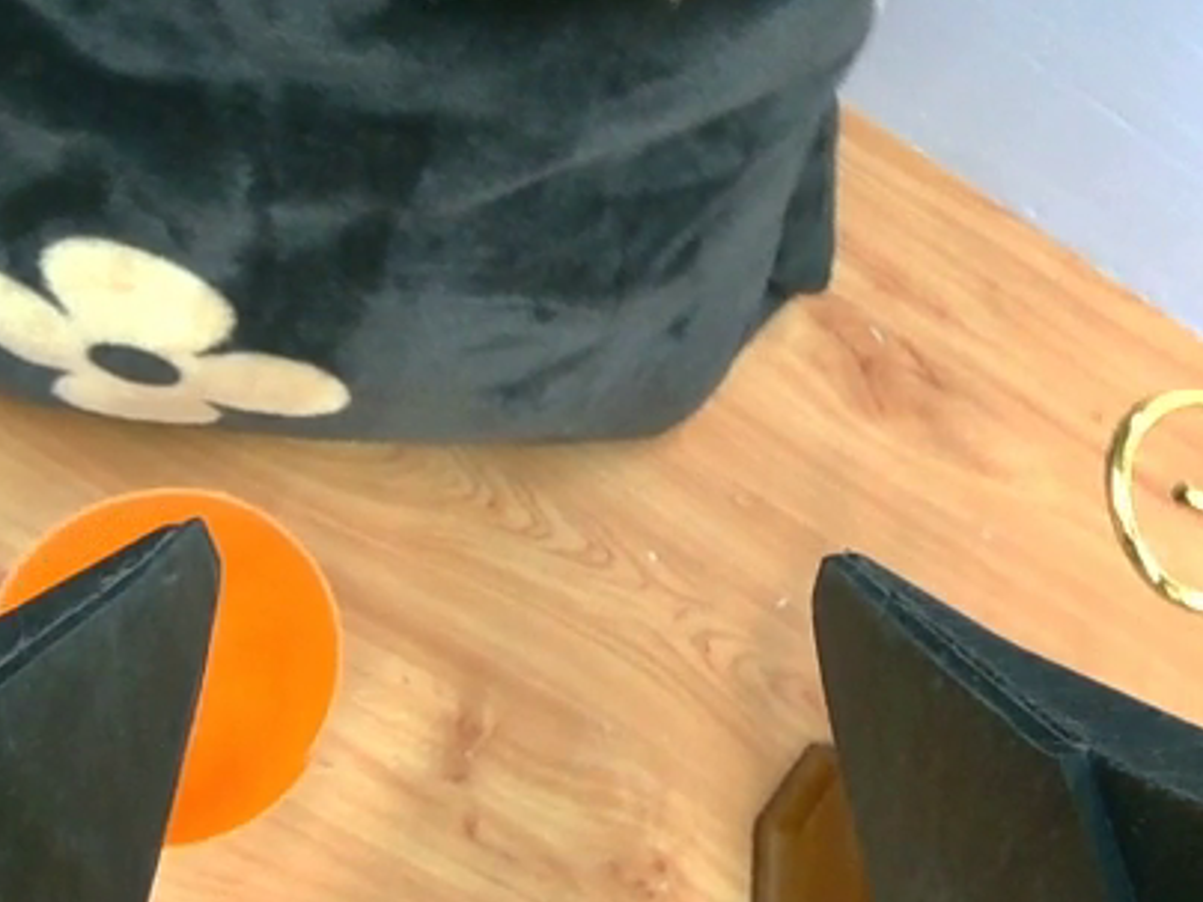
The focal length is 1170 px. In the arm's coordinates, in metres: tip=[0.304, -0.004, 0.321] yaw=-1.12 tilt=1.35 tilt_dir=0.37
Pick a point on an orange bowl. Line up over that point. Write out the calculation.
Orange bowl: at (272, 668)
Spot straight below the gripper: (304, 770)
Gap right in the image: about -0.010 m
Gap up in the image: about 0.025 m
Image right, in the arm's axes = (cos(yaw), sin(yaw)) = (cos(-1.12), sin(-1.12)) = (0.436, -0.900)
Image up, in the arm's axes = (-sin(yaw), cos(yaw)) = (0.900, 0.436)
Move = gap right * image right + gap up * image up = -0.010 * (0.436, -0.900) + 0.025 * (0.900, 0.436) = (0.018, 0.020) m
Target = tip + move = (0.304, -0.004) + (0.018, 0.020) = (0.322, 0.016) m
Length of the move = sqrt(0.018^2 + 0.020^2) = 0.027 m
Lined up before moving (within 0.02 m)? 0.027 >= 0.02, so no
